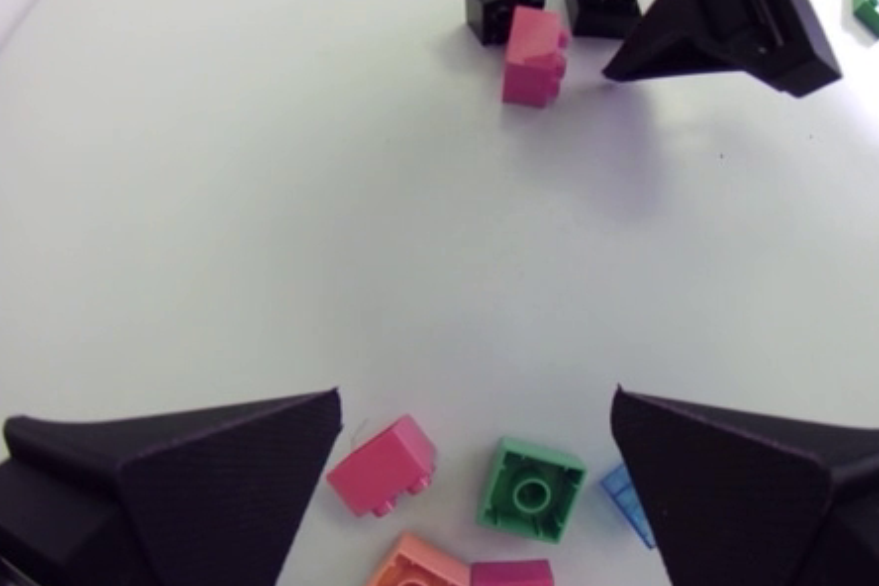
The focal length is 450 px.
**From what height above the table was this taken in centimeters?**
Approx. 17.5 centimetres

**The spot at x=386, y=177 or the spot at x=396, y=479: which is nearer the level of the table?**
The spot at x=386, y=177

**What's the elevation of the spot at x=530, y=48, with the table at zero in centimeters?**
Approx. 3.0 centimetres

